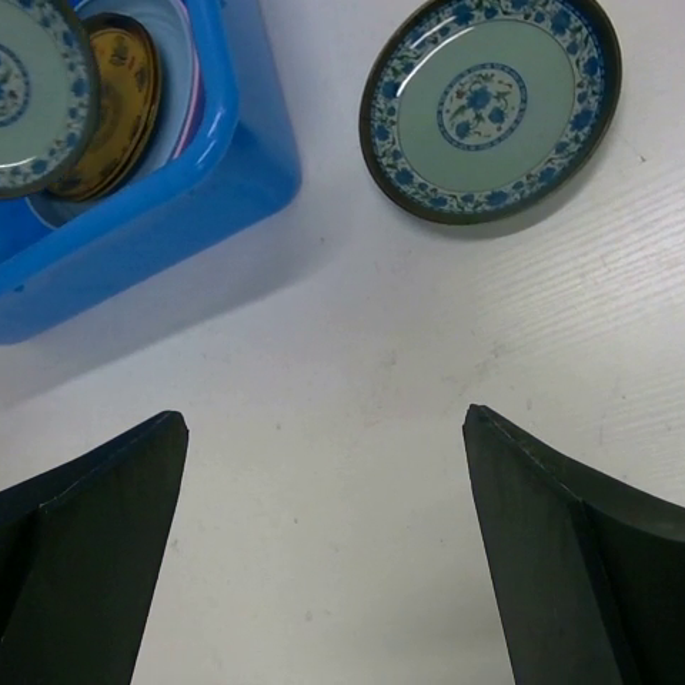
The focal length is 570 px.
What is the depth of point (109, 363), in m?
0.461
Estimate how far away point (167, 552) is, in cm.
41.6
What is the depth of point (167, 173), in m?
0.278
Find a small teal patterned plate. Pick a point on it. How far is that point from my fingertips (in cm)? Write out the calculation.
Where the fingertips would meet: pixel (324, 420), depth ≈ 14.9 cm
Small teal patterned plate: pixel (491, 96), depth ≈ 33.4 cm
Forward = object depth − fingertip depth = 33.4 − 14.9 = 18.5 cm
Right of the fingertips ≈ 9.3 cm
Down from the fingertips ≈ -16.9 cm
Total distance = √(forward² + right² + down²) = √(18.5² + 9.3² + (-16.9)²) = 26.7 cm
